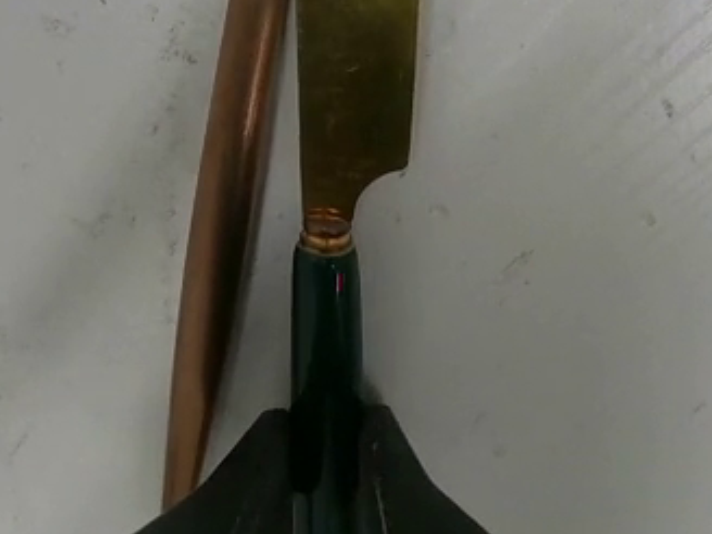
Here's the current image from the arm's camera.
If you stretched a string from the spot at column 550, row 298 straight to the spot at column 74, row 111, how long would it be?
3.0 in.
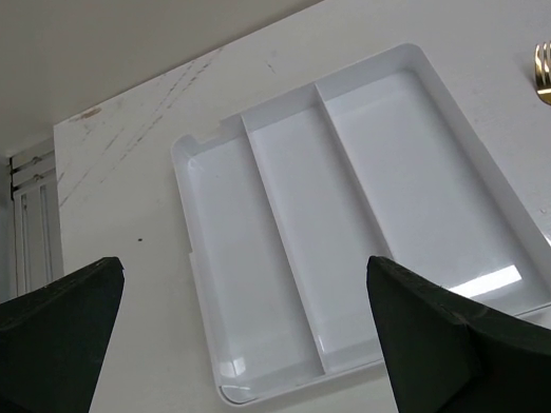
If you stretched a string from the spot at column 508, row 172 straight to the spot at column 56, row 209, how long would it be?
19.1 in.
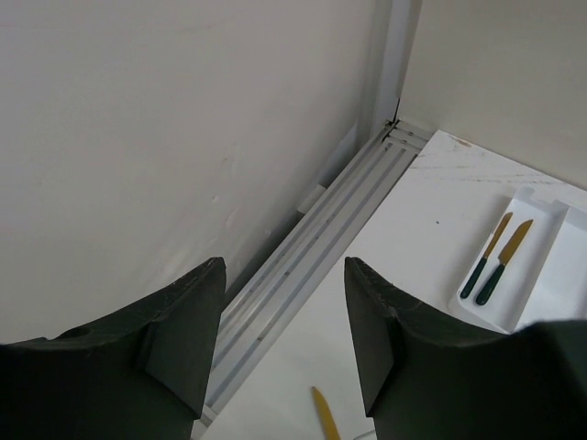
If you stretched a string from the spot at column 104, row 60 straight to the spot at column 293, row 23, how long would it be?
9.9 in.
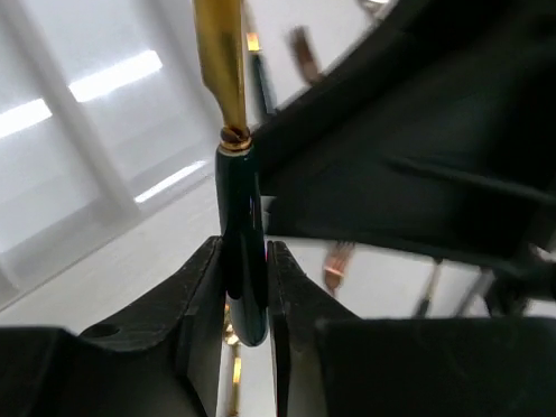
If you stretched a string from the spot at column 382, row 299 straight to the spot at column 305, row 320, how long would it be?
16.8 in.
